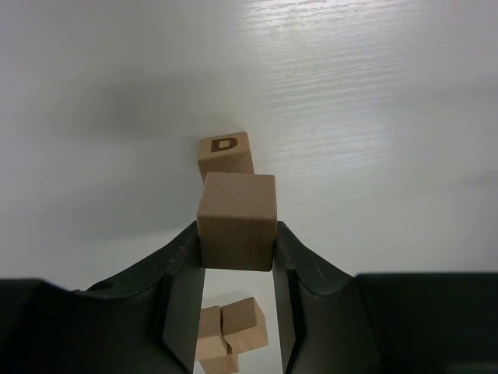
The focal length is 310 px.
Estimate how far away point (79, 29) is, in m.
0.153
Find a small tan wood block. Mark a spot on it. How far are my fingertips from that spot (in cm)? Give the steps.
Where the fingertips would meet: at (238, 225), depth ≈ 14.9 cm
Small tan wood block: at (244, 325), depth ≈ 24.8 cm
Ahead = object depth − fingertip depth = 24.8 − 14.9 = 9.9 cm
Right of the fingertips ≈ 0.1 cm
Down from the fingertips ≈ 9.4 cm
Total distance = √(ahead² + right² + down²) = √(9.9² + 0.1² + 9.4²) = 13.7 cm
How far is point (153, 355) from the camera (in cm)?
7.0
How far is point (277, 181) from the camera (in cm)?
20.9
